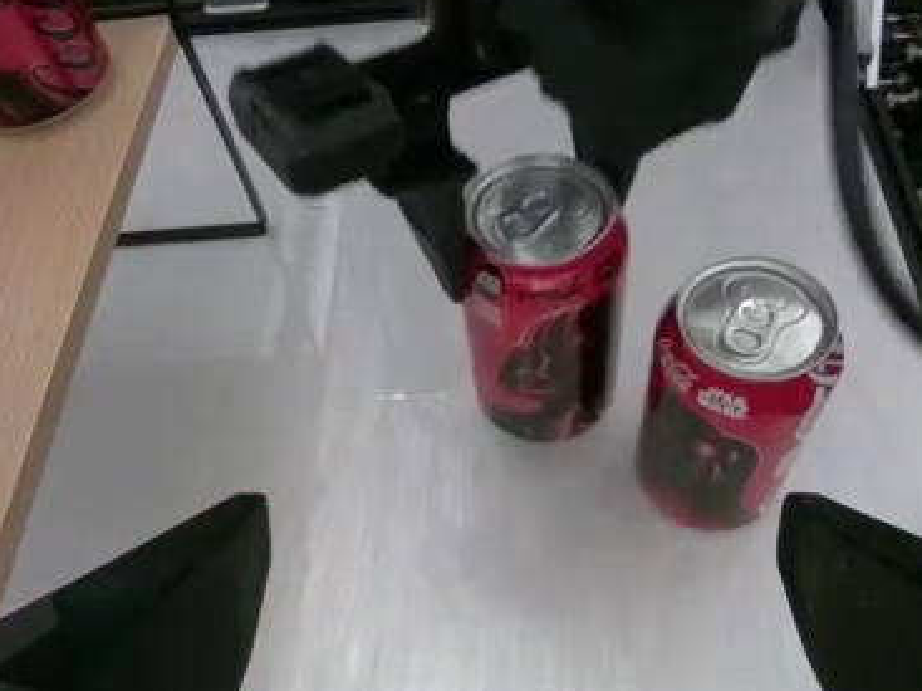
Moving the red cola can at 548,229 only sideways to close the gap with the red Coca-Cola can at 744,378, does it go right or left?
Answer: Right
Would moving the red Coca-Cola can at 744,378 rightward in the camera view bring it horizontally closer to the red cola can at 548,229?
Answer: No
